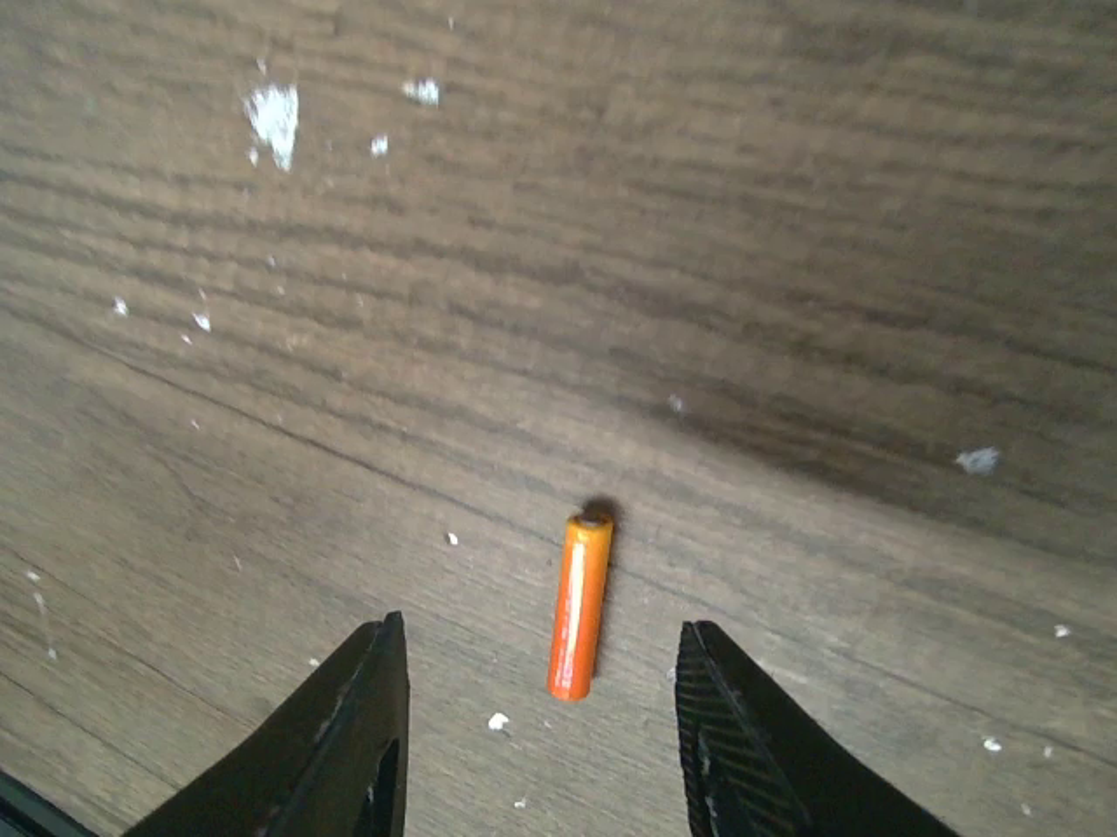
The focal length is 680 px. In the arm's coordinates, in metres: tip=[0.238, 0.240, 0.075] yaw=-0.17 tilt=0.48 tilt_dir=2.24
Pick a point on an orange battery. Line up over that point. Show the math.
Orange battery: at (580, 602)
Spot straight below the gripper: (663, 542)
Offset right in the image ~ -0.017 m
Offset up in the image ~ -0.014 m
Image right, in the arm's axes = (cos(yaw), sin(yaw)) = (cos(-0.17), sin(-0.17)) = (0.986, -0.169)
Image up, in the arm's axes = (-sin(yaw), cos(yaw)) = (0.169, 0.986)
Move = offset right * image right + offset up * image up = -0.017 * (0.986, -0.169) + (-0.014) * (0.169, 0.986) = (-0.019, -0.011) m
New position = tip + move = (0.238, 0.240) + (-0.019, -0.011) = (0.219, 0.229) m
Length of the move = sqrt((-0.019)**2 + (-0.011)**2) = 0.022 m
Lined up before moving (within 0.02 m)? 0.022 >= 0.02, so no
